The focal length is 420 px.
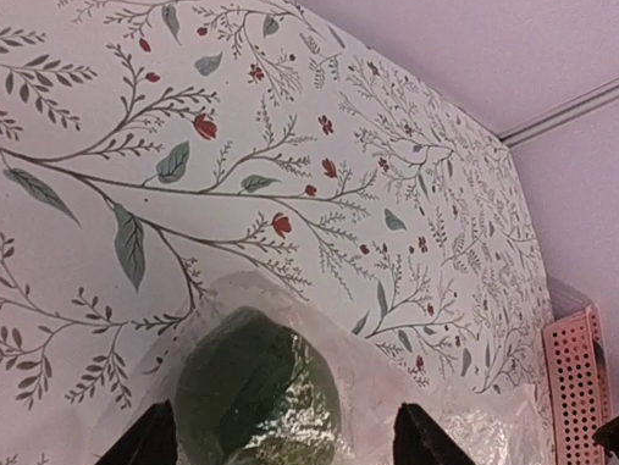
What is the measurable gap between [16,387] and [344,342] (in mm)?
188

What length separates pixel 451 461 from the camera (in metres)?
0.069

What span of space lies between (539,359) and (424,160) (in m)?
0.379

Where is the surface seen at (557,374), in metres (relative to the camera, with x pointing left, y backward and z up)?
(-0.399, -0.565, -0.229)

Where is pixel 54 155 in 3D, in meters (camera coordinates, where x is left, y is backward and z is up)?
(0.115, -0.161, 0.034)

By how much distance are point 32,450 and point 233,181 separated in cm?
17.4

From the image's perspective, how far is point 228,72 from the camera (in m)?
0.258

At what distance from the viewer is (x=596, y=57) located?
1.795 feet

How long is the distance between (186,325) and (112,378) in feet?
0.147

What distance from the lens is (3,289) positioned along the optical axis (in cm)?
13.1

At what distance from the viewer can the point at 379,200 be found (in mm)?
341

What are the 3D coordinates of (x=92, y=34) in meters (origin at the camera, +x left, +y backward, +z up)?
(0.119, -0.189, 0.108)

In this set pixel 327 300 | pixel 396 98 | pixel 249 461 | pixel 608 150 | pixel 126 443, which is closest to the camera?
pixel 126 443

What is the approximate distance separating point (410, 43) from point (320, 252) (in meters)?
0.329

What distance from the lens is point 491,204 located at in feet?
1.858

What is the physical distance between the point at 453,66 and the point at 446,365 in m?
0.396

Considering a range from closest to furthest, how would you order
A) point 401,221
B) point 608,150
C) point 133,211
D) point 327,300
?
point 133,211 → point 327,300 → point 401,221 → point 608,150

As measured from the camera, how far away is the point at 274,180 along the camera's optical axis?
10.21 inches

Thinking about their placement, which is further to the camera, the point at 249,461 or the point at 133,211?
the point at 133,211

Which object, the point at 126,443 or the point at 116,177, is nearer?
the point at 126,443

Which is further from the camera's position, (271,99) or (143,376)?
(271,99)

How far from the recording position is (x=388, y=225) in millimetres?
341

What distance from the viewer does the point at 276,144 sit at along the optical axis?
0.887 feet
